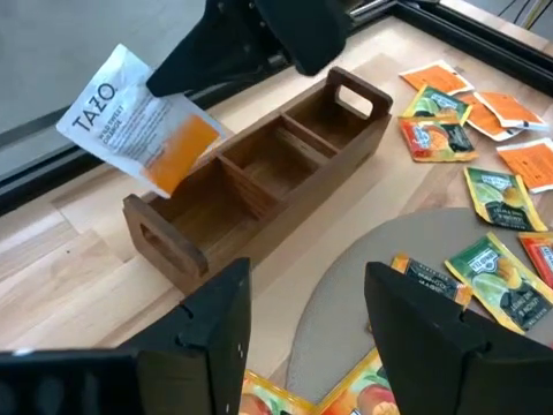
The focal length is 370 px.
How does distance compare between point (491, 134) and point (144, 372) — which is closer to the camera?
point (144, 372)

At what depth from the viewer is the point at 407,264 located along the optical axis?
303mm

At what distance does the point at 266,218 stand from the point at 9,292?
182 millimetres

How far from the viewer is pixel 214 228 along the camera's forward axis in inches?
11.79

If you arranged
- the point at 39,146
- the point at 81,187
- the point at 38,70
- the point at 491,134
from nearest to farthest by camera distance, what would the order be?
1. the point at 81,187
2. the point at 491,134
3. the point at 39,146
4. the point at 38,70

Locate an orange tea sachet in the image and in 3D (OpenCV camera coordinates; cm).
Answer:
(138, 119), at (-8.8, -5.6, 23.9)

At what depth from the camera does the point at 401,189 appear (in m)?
0.361

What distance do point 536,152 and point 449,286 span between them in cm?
23.5

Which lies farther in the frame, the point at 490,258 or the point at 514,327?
the point at 490,258

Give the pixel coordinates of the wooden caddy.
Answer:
(264, 179)

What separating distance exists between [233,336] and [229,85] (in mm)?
365

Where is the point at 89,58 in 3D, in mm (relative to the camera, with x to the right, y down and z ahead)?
(-937, -746, 1867)

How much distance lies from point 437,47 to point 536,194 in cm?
28.2

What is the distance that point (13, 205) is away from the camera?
0.290 m

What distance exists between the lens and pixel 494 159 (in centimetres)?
40.6

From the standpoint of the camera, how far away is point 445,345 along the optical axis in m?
0.065

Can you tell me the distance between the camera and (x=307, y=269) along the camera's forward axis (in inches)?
11.56

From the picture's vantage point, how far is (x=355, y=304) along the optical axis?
0.918 feet

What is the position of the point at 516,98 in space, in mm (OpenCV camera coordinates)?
(322, -146, 495)
